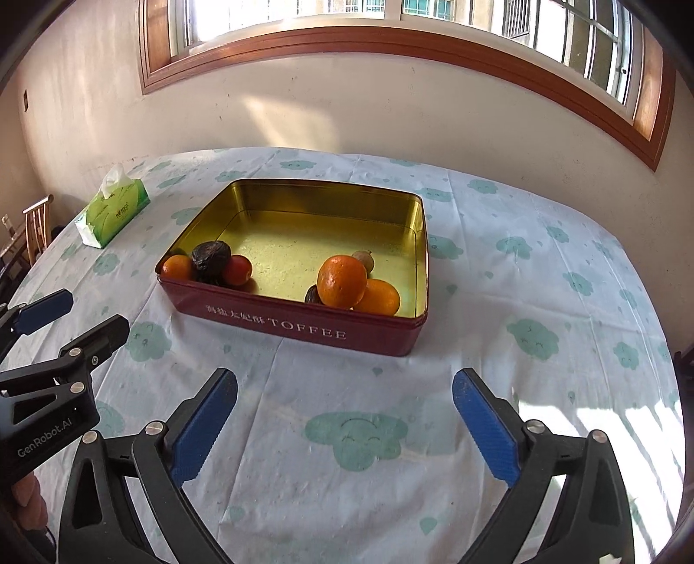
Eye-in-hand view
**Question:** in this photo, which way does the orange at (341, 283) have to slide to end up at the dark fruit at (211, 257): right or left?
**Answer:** left

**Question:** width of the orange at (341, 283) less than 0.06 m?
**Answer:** Yep

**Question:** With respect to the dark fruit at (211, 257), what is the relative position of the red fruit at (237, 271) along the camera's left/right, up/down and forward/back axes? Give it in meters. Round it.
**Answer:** right: 0.02 / down: 0.01 / forward: 0.02

